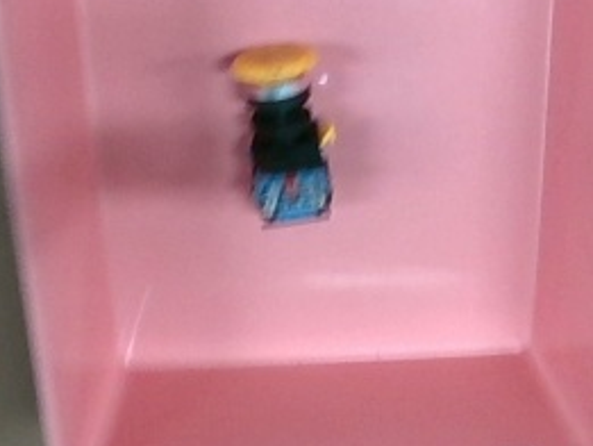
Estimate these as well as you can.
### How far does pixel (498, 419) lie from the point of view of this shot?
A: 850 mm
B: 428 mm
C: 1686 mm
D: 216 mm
B

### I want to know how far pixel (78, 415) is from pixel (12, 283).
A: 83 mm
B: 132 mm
A

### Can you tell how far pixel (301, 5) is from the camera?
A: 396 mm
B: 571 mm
A

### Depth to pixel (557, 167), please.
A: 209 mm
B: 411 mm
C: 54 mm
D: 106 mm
B

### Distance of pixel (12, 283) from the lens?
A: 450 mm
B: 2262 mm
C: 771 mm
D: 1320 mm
A

